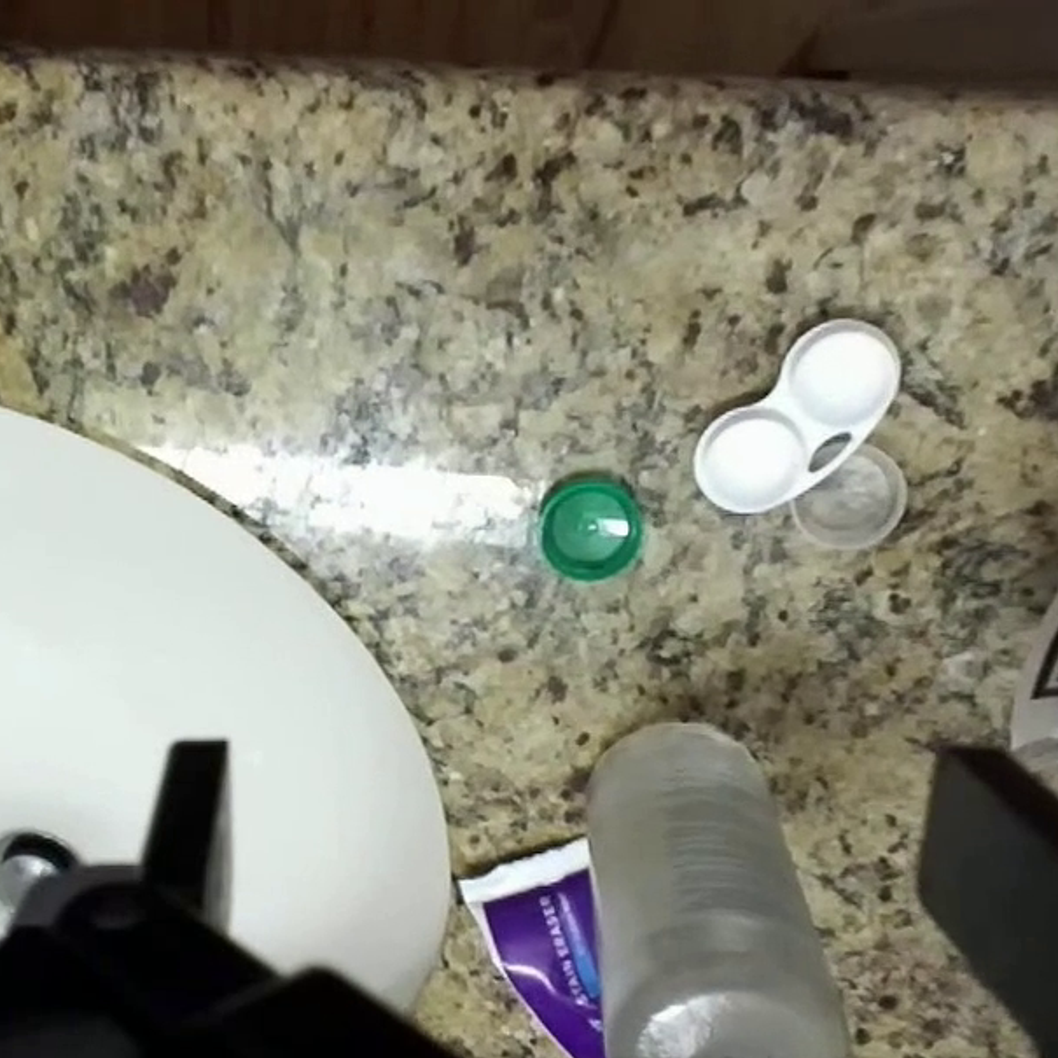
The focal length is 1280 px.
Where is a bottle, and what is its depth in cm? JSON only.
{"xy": [705, 892], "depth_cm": 32.1}
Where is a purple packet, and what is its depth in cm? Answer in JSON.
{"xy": [546, 945], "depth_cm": 43.0}
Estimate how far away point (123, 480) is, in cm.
40.8
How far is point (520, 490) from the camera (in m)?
0.390
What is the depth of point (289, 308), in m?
0.380
